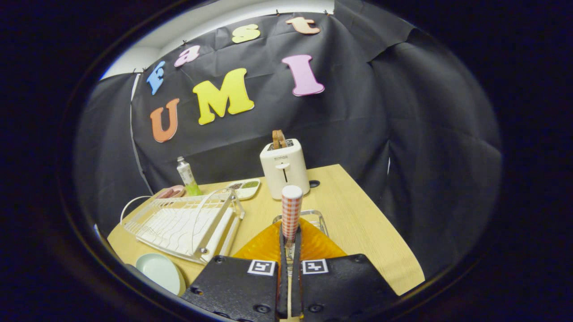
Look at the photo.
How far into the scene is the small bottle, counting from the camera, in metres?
0.488 m.
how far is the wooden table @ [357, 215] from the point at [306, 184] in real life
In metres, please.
0.191 m.
